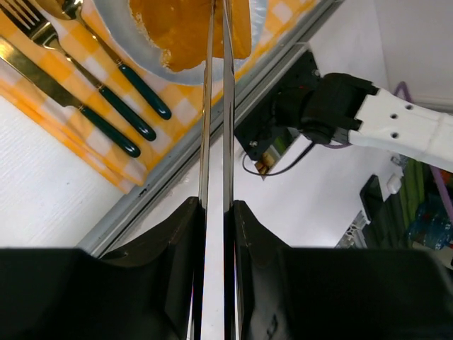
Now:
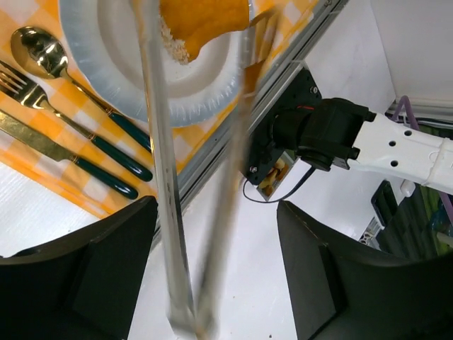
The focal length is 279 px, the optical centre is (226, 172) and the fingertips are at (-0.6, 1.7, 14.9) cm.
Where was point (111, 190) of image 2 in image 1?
[114, 145]
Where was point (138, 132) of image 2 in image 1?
[146, 89]
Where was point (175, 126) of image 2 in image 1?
[185, 83]
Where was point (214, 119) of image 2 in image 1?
[221, 86]
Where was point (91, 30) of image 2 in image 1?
out of view
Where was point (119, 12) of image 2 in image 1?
out of view
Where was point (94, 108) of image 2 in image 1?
[105, 57]
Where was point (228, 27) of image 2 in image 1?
out of view
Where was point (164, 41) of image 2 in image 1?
out of view
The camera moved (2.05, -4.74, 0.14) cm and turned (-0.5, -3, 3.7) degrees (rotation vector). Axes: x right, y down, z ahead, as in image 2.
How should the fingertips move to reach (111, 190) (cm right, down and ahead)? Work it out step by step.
In image 1: (114, 145)
Lens distortion: small
Without the rotation = (114, 145) rotated by (0.5, 3, -3.7) degrees = (129, 150)
Disparity in y = 150 - 190 = -40 px
Pixels from centre = 150 - 172 = -22 px
Depth = (focal length * move down - pixels from centre * move ahead) / disparity = (279 * (-4.74) - (-22) * 0.14) / (-40) = (-1322.46 - (-3.08)) / (-40) = -1319.38 / (-40) = 33.0 cm
Right of the camera = (x - centre x) * depth / focal length = (111 - 226) * 33.0 / 279 = -13.6 cm
Down from the camera = (y - centre y) * depth / focal length = (190 - 172) * 33.0 / 279 = 2.1 cm
Offset = (right, down, depth) - fingertips = (-13.6, 2.1, 33.0) - (-0.6, 1.7, 14.9) = (-13.0, 0.4, 18.1) cm
Between the fingers? no
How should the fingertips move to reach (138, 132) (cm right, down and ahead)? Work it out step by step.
In image 1: (146, 89)
Lens distortion: small
Without the rotation = (146, 89) rotated by (0.5, 3, -3.7) degrees = (156, 92)
Disparity in y = 92 - 132 = -40 px
Pixels from centre = 92 - 172 = -80 px
Depth = (focal length * move down - pixels from centre * move ahead) / disparity = (279 * (-4.74) - (-80) * 0.14) / (-40) = (-1322.46 - (-11.2)) / (-40) = -1311.26 / (-40) = 32.8 cm
Right of the camera = (x - centre x) * depth / focal length = (138 - 226) * 32.8 / 279 = -10.3 cm
Down from the camera = (y - centre y) * depth / focal length = (132 - 172) * 32.8 / 279 = -4.7 cm
Offset = (right, down, depth) - fingertips = (-10.3, -4.7, 32.8) - (-0.6, 1.7, 14.9) = (-9.7, -6.4, 17.9) cm
Between the fingers? no
